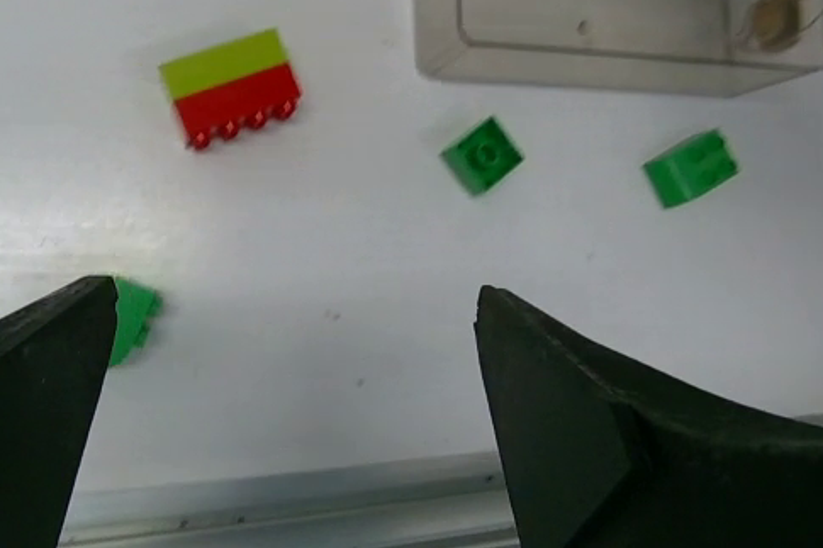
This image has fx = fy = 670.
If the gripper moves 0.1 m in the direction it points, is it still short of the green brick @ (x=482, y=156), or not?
yes
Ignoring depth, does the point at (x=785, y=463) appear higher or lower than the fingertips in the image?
lower
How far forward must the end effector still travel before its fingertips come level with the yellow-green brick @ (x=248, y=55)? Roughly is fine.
20 cm
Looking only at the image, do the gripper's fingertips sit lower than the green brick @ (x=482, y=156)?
yes
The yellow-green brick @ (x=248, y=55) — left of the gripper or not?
yes
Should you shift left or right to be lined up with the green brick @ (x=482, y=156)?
right
